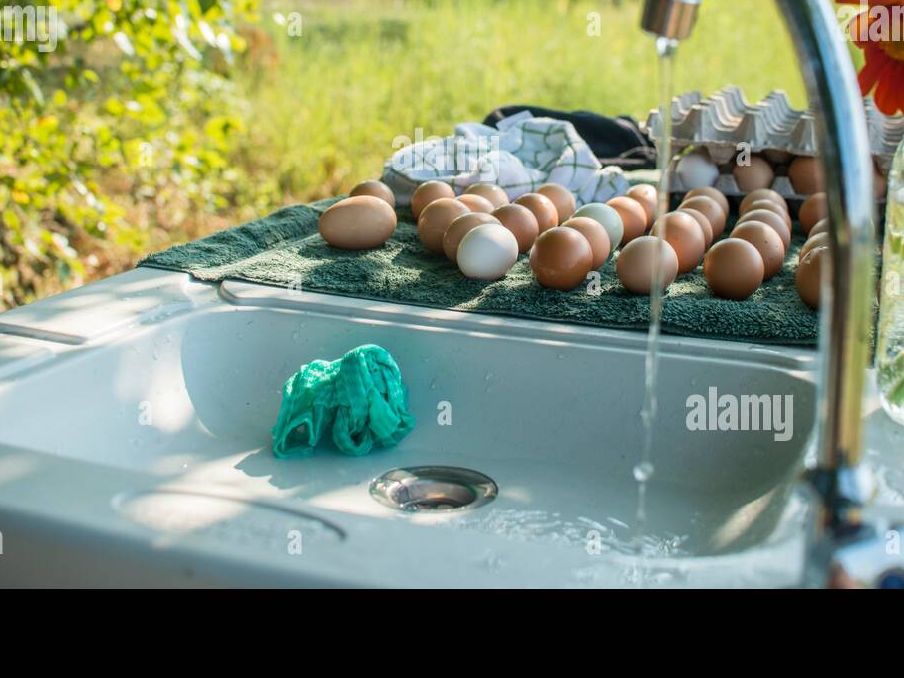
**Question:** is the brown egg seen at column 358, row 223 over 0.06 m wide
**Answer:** No.

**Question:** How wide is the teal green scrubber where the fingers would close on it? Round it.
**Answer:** 0.1 m.

